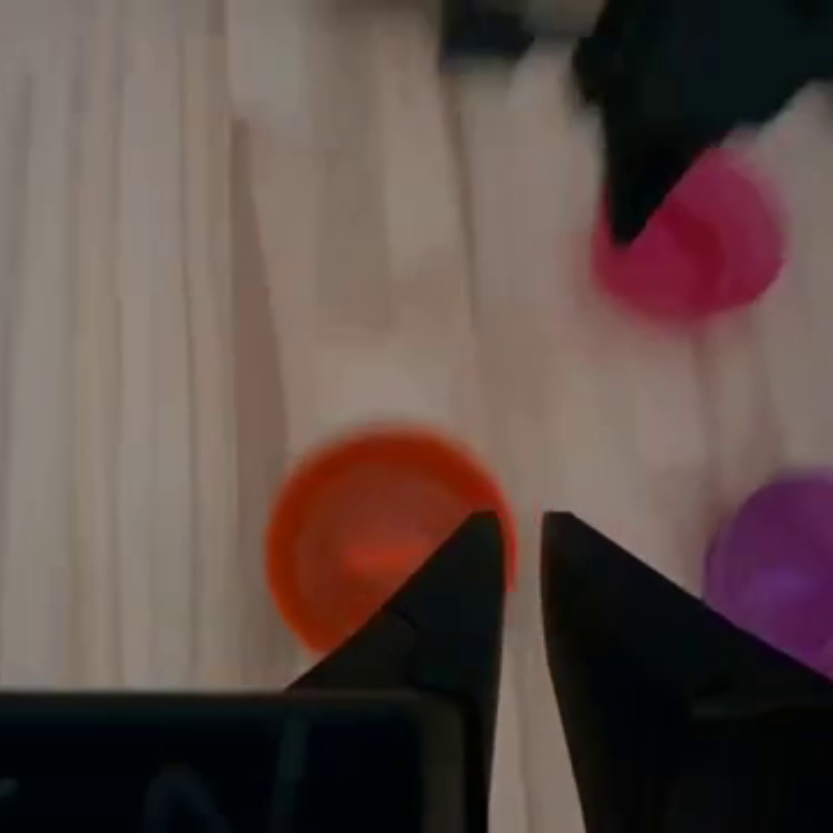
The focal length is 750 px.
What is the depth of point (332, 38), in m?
0.495
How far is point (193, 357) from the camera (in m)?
0.409
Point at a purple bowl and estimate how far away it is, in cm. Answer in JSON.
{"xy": [813, 577], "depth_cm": 43.6}
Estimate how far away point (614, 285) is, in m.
0.459
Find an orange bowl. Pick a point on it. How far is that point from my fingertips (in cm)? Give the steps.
Where the fingertips would meet: at (535, 555), depth ≈ 11.0 cm
Orange bowl: at (380, 494), depth ≈ 38.9 cm
Ahead = object depth − fingertip depth = 38.9 − 11.0 = 27.9 cm
Right of the fingertips ≈ -5.4 cm
Down from the fingertips ≈ 1.7 cm
Distance = √(ahead² + right² + down²) = √(27.9² + (-5.4)² + 1.7²) = 28.5 cm
